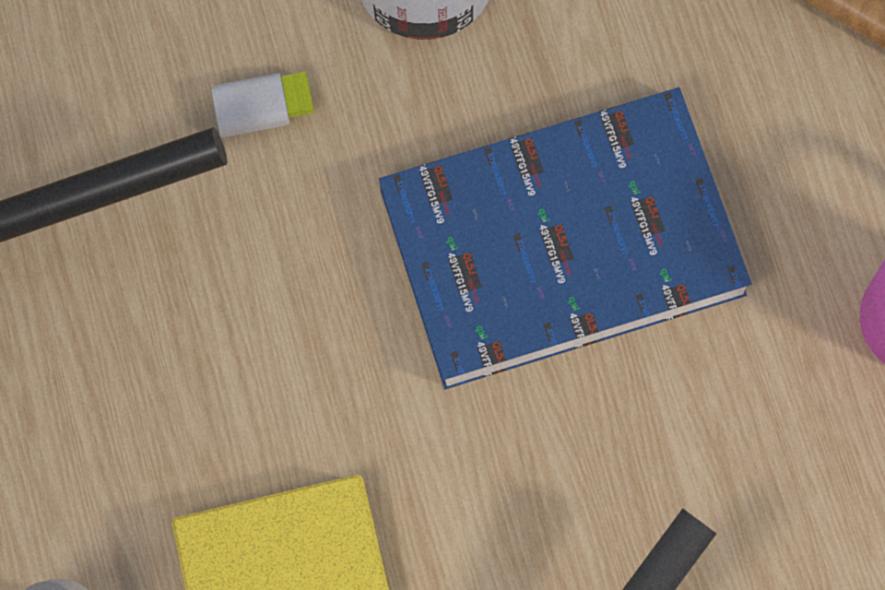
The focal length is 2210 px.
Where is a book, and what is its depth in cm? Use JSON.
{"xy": [563, 237], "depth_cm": 122.3}
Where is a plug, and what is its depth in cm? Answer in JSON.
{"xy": [261, 102], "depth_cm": 125.6}
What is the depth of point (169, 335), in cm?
123.7
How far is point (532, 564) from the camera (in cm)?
119.9
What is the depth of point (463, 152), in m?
1.238
